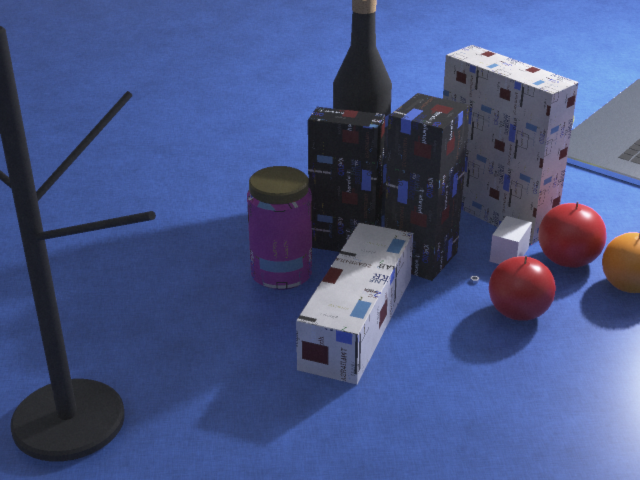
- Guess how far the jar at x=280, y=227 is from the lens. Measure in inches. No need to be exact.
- Somewhere near 45 inches.
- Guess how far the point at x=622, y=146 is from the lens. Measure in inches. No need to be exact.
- Somewhere near 58 inches.
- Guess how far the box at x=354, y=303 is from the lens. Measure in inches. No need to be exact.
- Somewhere near 41 inches.
